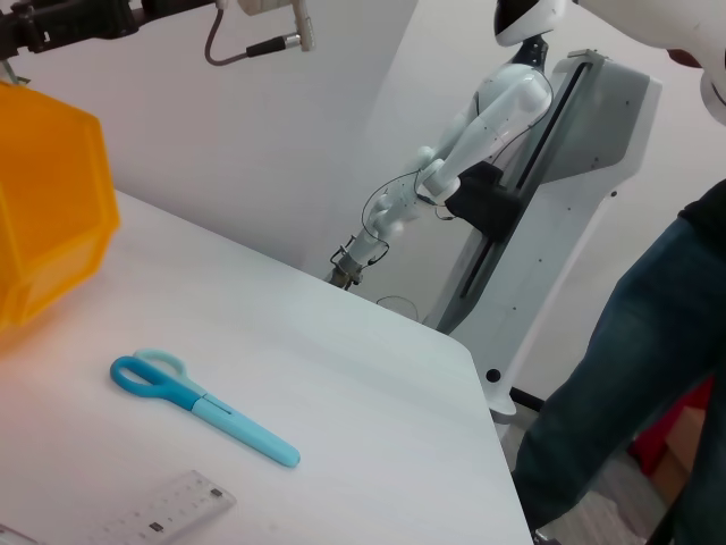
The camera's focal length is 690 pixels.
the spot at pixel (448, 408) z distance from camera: 0.579 metres
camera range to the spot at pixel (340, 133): 0.767 metres
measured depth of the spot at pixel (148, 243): 0.637 metres
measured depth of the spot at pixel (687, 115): 2.454 metres
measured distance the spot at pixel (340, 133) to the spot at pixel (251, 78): 0.112 metres
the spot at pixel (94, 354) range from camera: 0.422 metres
